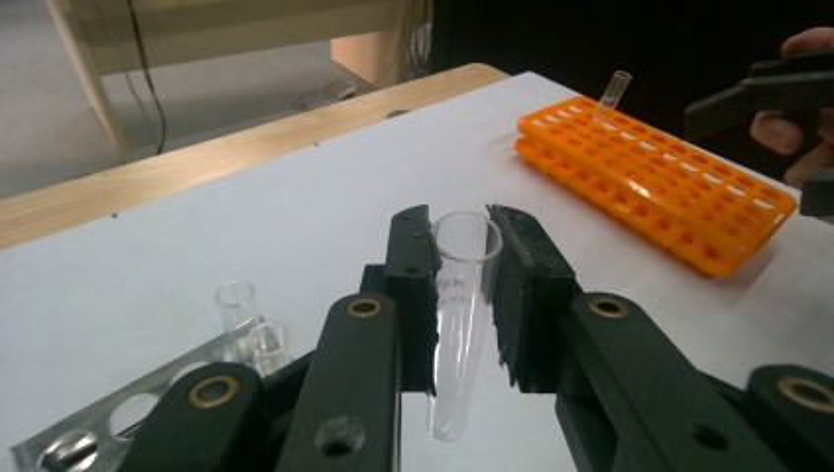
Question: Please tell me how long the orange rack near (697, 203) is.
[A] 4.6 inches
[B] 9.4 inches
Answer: B

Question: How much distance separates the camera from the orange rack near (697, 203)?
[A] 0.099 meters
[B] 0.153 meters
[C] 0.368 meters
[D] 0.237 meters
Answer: C

